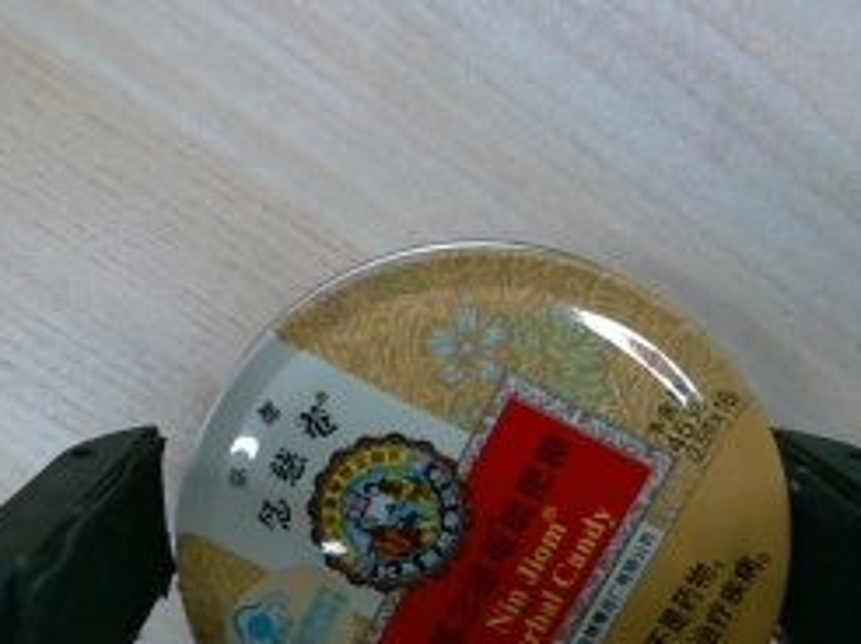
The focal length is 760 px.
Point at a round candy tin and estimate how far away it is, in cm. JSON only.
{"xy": [484, 519], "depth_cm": 7.3}
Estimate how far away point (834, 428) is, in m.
0.106
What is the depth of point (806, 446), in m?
0.081
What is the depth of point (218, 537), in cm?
7.4
